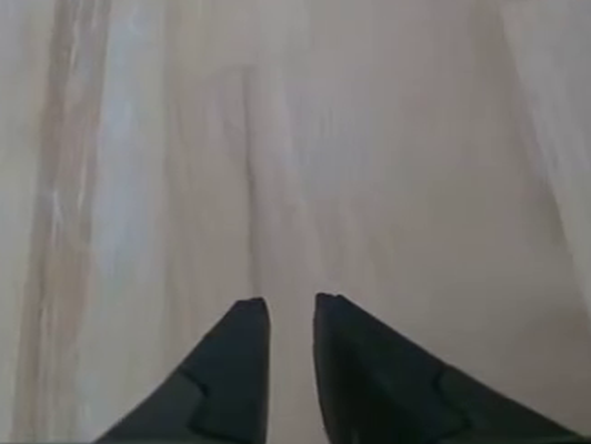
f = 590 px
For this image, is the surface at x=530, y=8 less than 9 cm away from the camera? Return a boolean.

false

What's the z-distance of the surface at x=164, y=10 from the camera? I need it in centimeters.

approximately 19.0 cm

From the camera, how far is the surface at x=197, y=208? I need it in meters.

approximately 0.160 m

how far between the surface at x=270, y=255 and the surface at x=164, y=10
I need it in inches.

approximately 3.8 in

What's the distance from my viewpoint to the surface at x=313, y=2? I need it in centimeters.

approximately 17.2 cm

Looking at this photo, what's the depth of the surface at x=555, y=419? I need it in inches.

approximately 4.7 in

